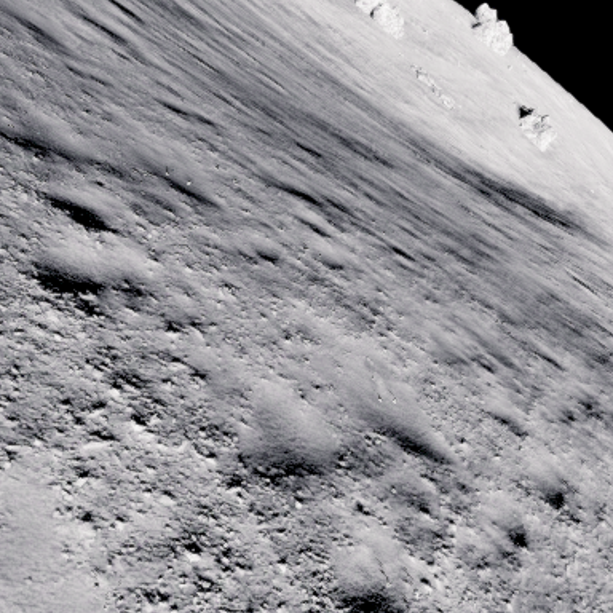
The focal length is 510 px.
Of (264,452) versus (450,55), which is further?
(450,55)

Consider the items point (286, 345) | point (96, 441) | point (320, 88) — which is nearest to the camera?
point (96, 441)

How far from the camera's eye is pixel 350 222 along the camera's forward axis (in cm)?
959

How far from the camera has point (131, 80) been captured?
8729 mm

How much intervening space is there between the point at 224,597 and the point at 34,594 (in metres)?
1.00

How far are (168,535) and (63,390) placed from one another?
3.71 feet

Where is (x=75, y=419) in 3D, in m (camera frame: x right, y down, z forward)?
(-1.42, 0.69, 3.17)

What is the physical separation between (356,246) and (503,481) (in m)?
4.44

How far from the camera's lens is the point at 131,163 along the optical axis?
621cm

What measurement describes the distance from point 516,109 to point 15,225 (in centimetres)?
7681

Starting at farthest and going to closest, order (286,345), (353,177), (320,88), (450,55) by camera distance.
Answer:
(450,55) → (320,88) → (353,177) → (286,345)

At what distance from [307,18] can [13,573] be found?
5149 cm

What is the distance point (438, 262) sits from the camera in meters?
11.0

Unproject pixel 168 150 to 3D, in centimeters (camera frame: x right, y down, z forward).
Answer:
(-195, -220, 721)

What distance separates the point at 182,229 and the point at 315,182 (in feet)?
17.1

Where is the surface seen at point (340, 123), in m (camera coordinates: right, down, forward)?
(1.31, -6.94, 19.34)

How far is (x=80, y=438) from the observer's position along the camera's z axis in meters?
3.09

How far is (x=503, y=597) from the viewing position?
14.1ft

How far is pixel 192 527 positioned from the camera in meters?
3.09

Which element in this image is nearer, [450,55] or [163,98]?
[163,98]

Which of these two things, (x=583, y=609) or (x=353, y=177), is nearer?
(x=583, y=609)

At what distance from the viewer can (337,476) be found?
4172 mm

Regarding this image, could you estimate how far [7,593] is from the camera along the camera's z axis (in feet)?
7.64
